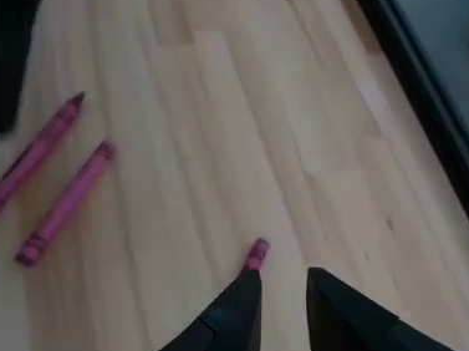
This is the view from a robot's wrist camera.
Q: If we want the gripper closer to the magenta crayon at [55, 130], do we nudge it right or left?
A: left
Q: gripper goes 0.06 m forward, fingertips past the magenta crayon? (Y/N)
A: N.
